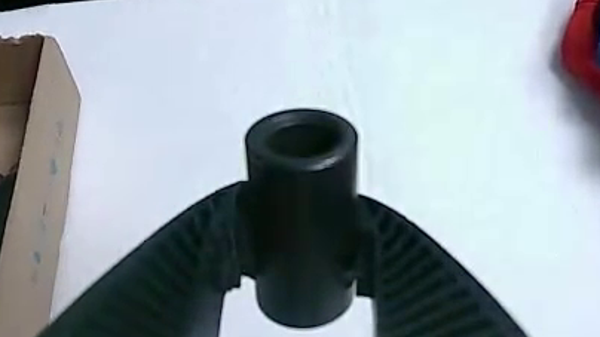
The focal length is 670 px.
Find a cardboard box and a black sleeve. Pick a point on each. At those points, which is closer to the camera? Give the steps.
Cardboard box: at (45, 140), depth ≈ 31.0 cm
Black sleeve: at (299, 216), depth ≈ 12.0 cm
Comparison: 12.0 < 31.0
Answer: black sleeve
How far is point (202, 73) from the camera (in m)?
0.374
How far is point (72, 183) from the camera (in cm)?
33.3
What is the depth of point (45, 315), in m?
0.289
